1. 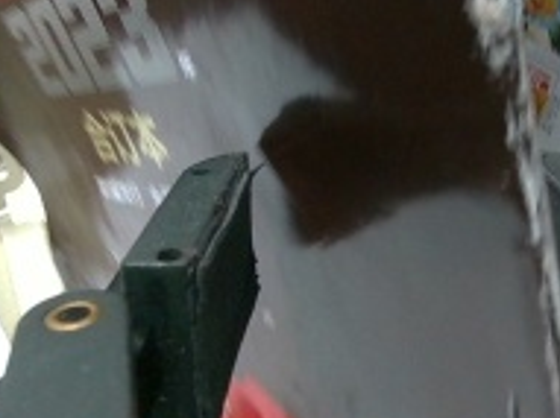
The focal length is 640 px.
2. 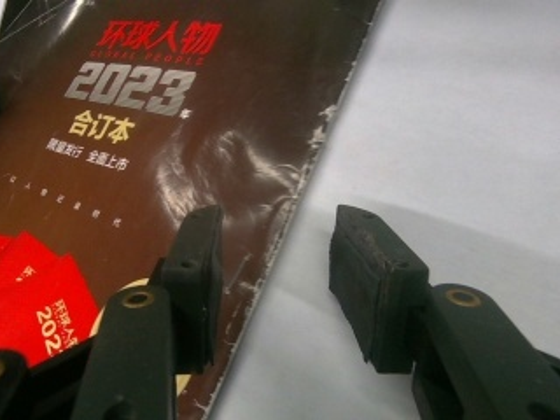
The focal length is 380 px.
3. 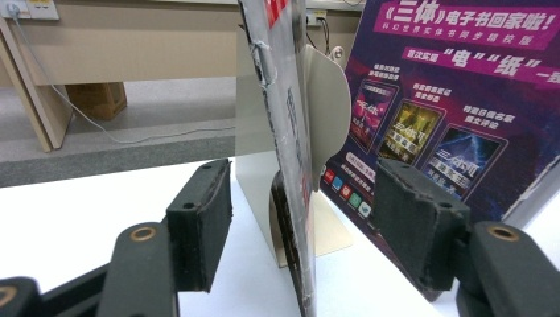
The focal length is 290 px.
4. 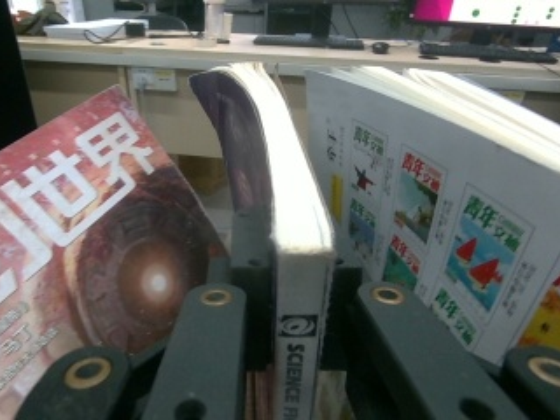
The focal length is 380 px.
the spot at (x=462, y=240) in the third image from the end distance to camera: 4.5 inches
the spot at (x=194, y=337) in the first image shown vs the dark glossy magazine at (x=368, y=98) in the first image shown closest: the spot at (x=194, y=337) in the first image shown
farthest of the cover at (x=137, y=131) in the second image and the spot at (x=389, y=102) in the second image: the cover at (x=137, y=131) in the second image
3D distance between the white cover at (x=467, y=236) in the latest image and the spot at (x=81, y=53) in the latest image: 62.8 inches
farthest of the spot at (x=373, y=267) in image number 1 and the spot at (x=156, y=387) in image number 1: the spot at (x=373, y=267) in image number 1
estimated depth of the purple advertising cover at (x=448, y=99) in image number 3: 8.6 inches
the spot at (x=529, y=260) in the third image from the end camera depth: 4.2 inches
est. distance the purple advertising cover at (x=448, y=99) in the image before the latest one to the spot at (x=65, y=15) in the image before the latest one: 55.6 inches
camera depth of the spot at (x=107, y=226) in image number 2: 6.1 inches
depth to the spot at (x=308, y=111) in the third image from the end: 5.8 inches
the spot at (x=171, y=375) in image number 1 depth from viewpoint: 3.1 inches
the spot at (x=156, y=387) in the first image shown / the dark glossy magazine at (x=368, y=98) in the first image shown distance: 2.0 inches
